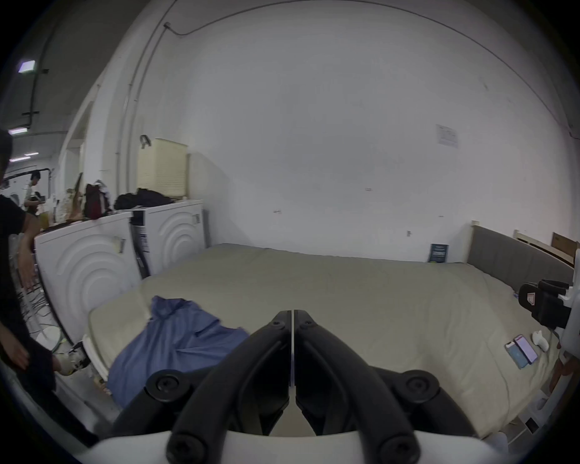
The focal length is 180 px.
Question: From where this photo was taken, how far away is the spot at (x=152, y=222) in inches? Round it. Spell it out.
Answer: thirty-two inches

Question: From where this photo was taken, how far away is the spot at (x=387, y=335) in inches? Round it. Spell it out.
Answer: eighteen inches

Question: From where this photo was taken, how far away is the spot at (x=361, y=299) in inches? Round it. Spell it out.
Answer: twenty-six inches

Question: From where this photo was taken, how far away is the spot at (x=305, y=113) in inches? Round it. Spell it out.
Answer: forty-four inches

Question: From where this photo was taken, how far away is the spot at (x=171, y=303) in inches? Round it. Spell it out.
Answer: twenty-one inches

